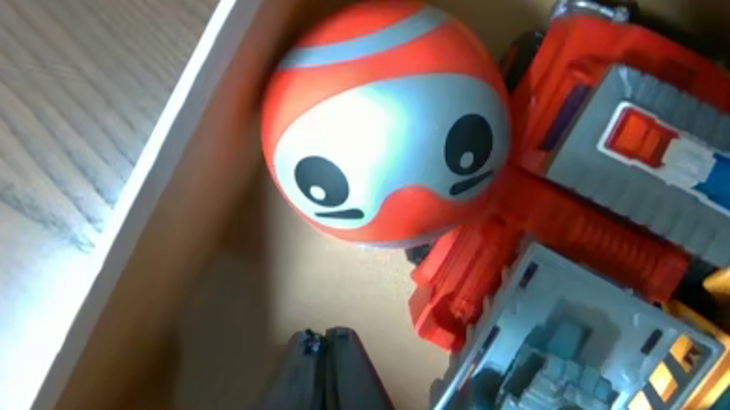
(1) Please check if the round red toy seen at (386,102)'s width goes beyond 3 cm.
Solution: Yes.
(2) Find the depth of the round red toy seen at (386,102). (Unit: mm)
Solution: About 115 mm from the camera.
